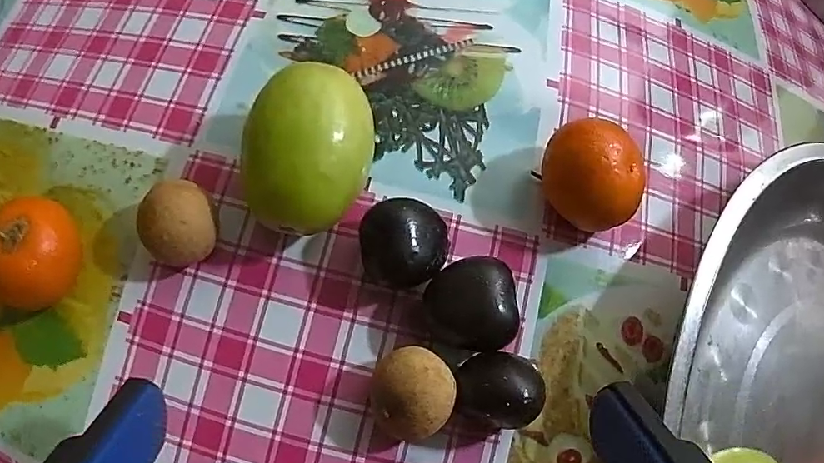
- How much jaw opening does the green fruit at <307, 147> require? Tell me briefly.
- About 3.6 centimetres across.
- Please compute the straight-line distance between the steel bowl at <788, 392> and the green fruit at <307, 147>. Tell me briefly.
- They're about 21.0 centimetres apart.
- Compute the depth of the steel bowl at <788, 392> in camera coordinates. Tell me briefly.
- About 15.3 centimetres from the camera.
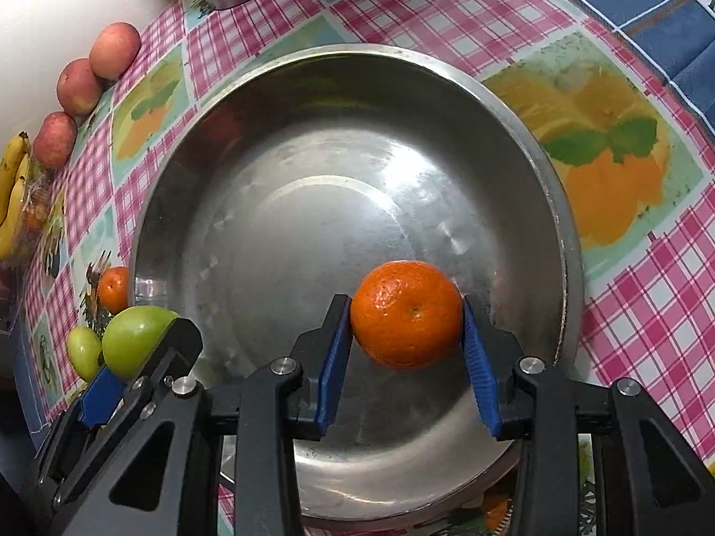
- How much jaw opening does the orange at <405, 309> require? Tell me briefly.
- About 3.7 centimetres across.
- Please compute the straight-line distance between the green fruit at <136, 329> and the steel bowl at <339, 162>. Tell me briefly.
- They're about 13.1 centimetres apart.
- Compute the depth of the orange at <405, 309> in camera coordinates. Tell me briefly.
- About 10.1 centimetres from the camera.
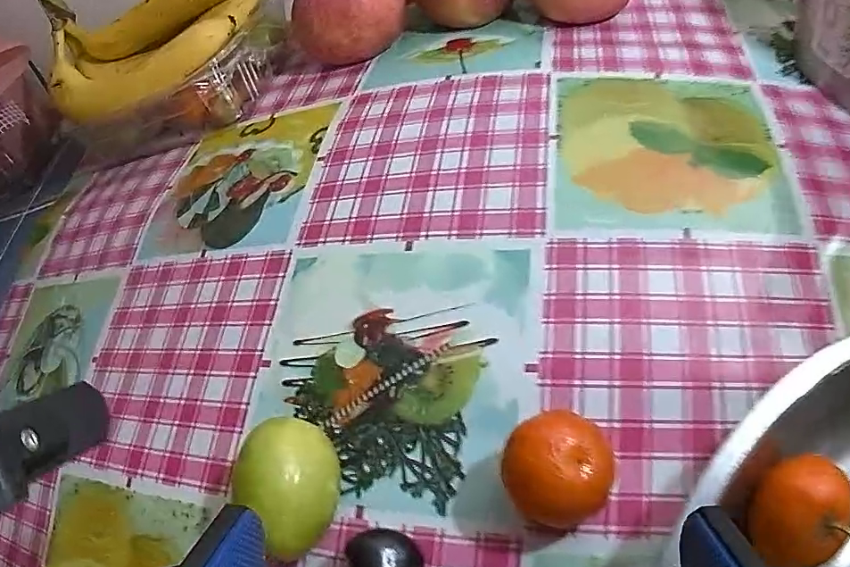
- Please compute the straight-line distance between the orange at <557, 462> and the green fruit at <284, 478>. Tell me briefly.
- They're about 8.7 centimetres apart.
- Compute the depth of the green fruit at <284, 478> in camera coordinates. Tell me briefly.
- About 16.8 centimetres from the camera.
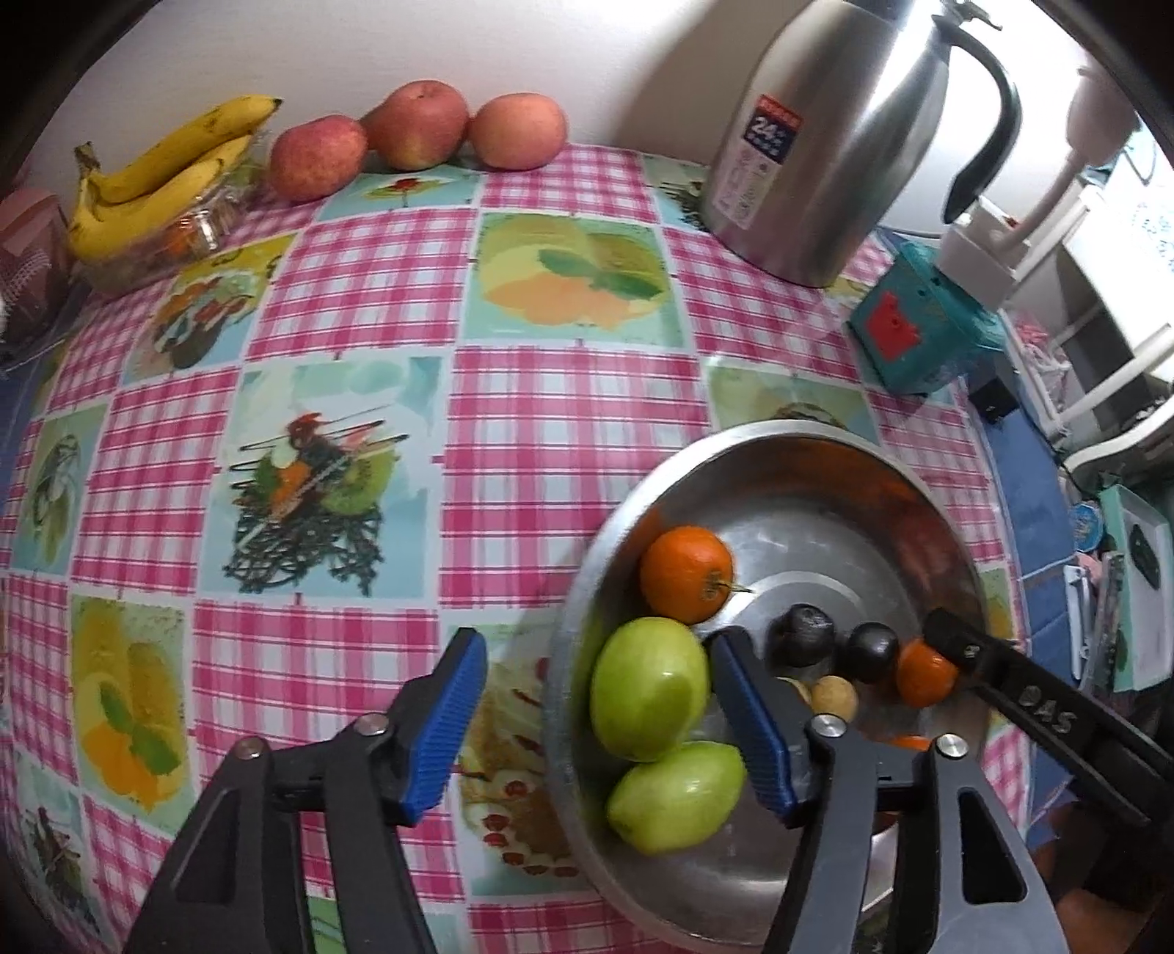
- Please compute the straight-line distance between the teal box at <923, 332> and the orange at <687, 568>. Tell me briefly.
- They're about 21.6 centimetres apart.
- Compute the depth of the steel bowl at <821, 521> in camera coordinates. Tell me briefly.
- About 20.0 centimetres from the camera.
